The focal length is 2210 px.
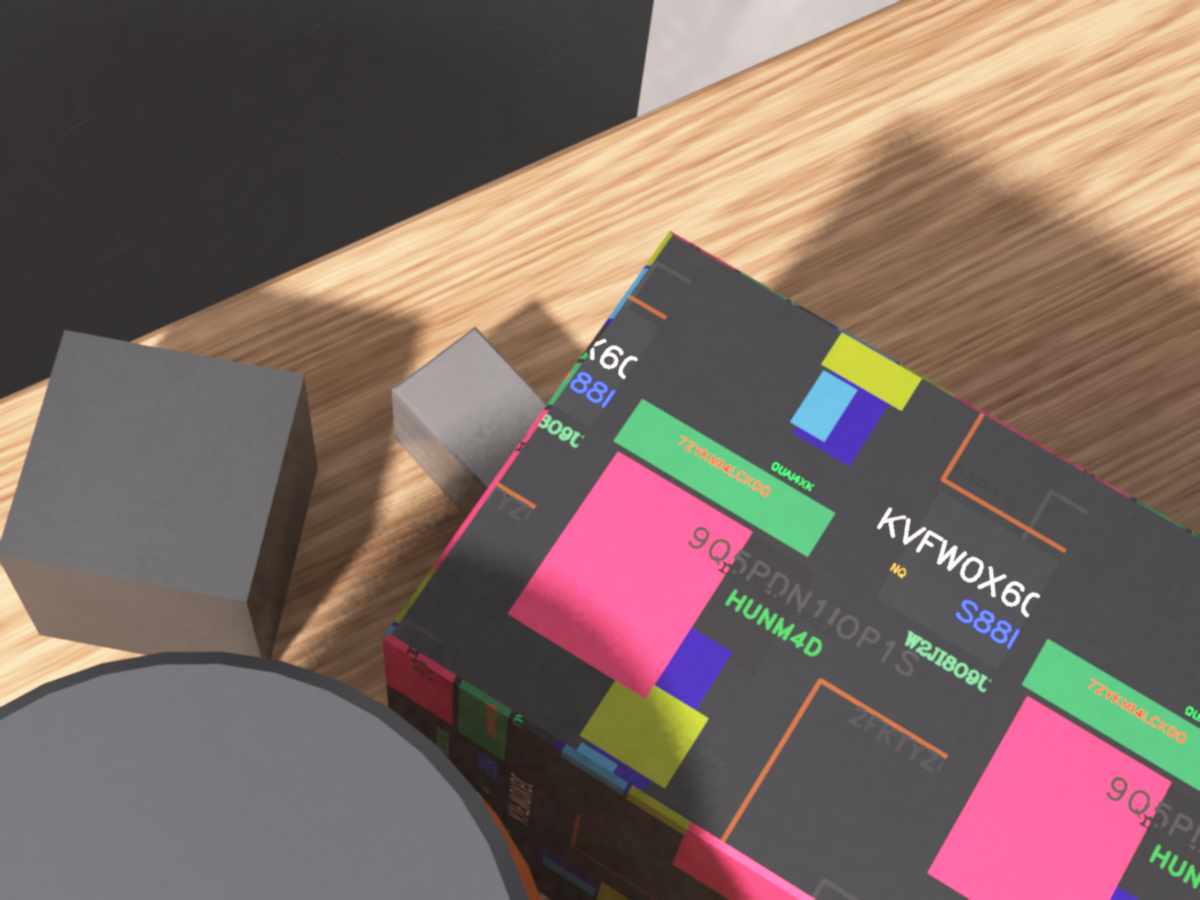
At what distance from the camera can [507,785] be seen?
29.3 centimetres

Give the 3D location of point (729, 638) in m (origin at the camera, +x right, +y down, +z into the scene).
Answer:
(0.016, 0.023, 0.270)

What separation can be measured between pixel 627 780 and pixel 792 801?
2.0cm

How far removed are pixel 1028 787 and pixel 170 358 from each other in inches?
5.63

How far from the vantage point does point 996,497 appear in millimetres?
279

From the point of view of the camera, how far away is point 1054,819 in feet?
0.864

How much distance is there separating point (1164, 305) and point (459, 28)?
1.614 feet

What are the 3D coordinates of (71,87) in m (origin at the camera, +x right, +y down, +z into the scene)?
(-0.178, -0.122, 0.741)

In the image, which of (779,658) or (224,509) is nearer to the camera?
(779,658)

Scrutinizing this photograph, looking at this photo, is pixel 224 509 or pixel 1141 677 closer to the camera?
pixel 1141 677

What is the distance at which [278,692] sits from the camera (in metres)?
0.228

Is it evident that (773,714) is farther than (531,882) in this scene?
Yes

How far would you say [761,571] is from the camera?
0.897 ft

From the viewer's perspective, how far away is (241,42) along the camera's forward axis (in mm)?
769

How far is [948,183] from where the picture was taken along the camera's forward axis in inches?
15.44

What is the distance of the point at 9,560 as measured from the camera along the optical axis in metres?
0.317

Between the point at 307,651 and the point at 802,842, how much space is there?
0.116 meters
